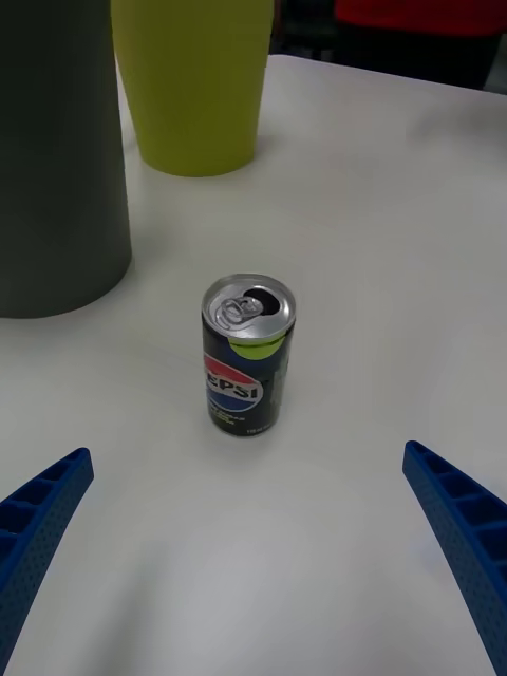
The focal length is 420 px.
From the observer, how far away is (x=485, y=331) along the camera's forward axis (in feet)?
1.195

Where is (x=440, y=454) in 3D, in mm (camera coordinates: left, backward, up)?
(-130, -284, -79)

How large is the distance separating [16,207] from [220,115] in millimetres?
280

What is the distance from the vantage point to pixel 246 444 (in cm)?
28.3

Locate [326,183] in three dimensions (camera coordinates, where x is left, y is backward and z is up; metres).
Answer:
(-0.095, -0.524, 0.199)

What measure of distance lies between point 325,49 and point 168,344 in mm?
2566

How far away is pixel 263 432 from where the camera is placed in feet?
0.948

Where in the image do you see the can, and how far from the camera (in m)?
(246, 356), 0.220 m

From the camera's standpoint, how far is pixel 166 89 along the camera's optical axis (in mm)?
443

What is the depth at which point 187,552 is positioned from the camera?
0.237 m

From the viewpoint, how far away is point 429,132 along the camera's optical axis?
646 mm

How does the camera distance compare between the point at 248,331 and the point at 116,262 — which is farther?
the point at 116,262

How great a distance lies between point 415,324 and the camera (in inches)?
14.37

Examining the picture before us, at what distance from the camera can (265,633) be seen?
21.4cm

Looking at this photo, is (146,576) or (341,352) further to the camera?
(341,352)

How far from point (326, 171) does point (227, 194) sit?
14.6 centimetres

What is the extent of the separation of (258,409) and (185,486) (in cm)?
6.7

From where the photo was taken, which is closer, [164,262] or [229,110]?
[164,262]
